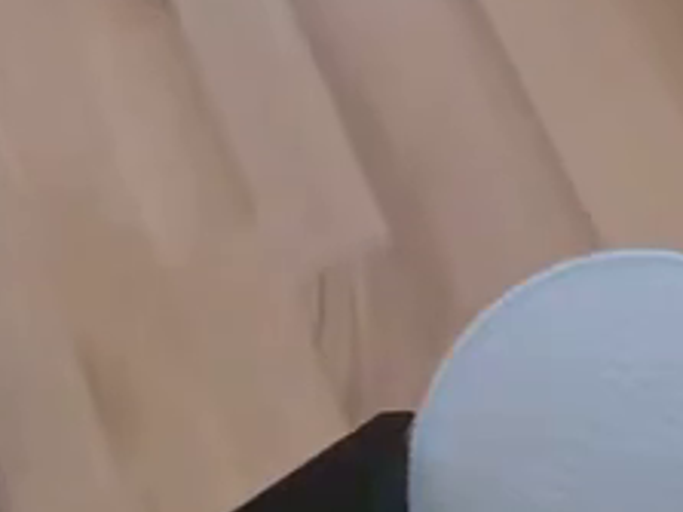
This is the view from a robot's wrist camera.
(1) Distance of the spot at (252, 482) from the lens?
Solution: 403 millimetres
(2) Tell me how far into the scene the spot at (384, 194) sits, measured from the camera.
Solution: 407 millimetres
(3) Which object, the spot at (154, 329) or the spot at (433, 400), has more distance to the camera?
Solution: the spot at (154, 329)
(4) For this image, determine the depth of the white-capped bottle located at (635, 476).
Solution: 95 millimetres
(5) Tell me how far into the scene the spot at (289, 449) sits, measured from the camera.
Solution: 401 millimetres
